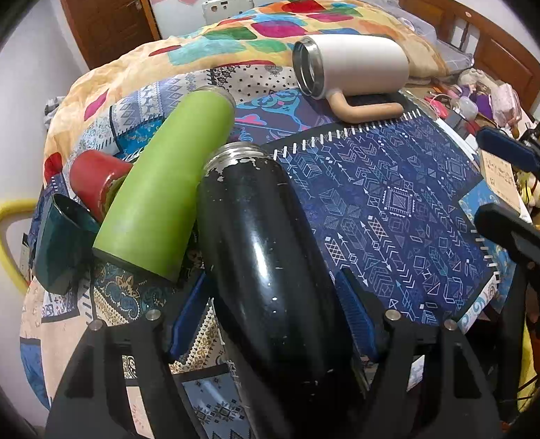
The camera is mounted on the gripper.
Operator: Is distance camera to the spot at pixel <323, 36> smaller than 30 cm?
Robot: Yes
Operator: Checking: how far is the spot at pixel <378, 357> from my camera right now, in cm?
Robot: Approx. 5.5 cm
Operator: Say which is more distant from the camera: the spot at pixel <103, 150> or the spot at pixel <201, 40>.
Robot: The spot at pixel <201, 40>
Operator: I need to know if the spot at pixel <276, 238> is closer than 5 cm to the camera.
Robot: No
